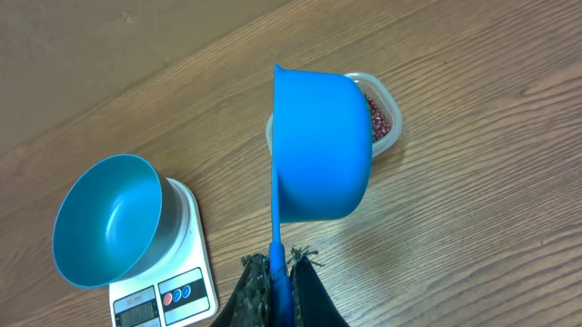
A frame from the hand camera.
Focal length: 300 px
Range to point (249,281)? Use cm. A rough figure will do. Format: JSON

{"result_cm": 7}

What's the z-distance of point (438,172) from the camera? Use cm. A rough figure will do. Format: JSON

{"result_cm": 37}

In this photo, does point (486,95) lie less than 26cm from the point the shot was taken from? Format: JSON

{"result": false}

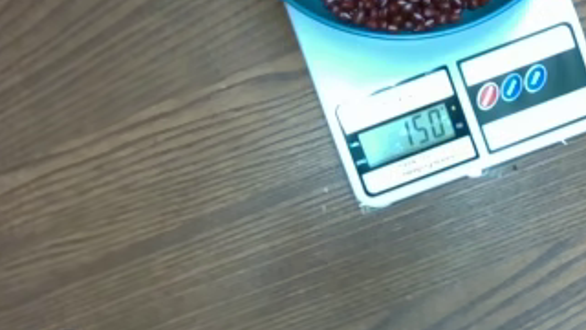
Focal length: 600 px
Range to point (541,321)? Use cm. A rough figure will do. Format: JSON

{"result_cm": 33}

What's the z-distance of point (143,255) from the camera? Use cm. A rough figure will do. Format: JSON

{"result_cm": 38}

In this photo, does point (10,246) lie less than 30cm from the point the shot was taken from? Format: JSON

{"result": false}

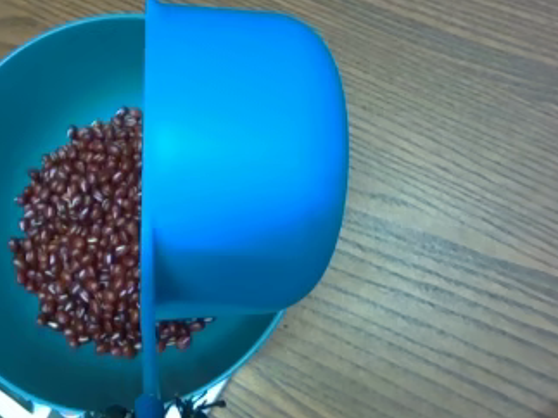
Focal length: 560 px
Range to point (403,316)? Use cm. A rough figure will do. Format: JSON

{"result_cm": 31}

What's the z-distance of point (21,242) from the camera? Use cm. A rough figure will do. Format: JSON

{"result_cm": 27}

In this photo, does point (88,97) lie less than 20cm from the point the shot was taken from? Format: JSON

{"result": false}

